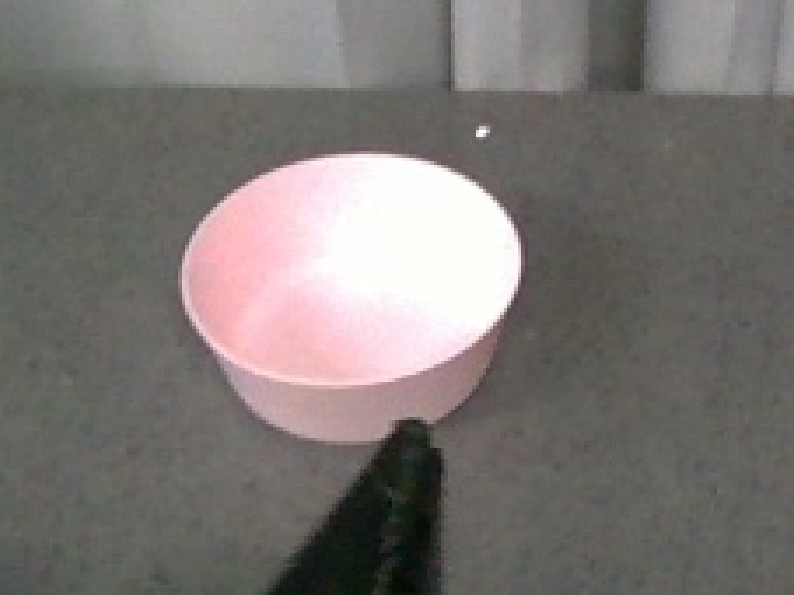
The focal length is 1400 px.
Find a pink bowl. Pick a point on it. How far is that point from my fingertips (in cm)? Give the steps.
Where the fingertips would meet: at (659, 452), depth ~ 10.0 cm
Pink bowl: at (351, 281), depth ~ 54.7 cm
Forward = object depth - fingertip depth = 54.7 - 10.0 = 44.7 cm
Right of the fingertips ~ -8.6 cm
Down from the fingertips ~ 3.3 cm
Total distance = sqrt(forward**2 + right**2 + down**2) = sqrt(44.7**2 + (-8.6)**2 + 3.3**2) = 45.6 cm
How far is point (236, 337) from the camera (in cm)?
50.3
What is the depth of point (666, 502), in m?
0.47
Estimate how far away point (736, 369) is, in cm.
52.1
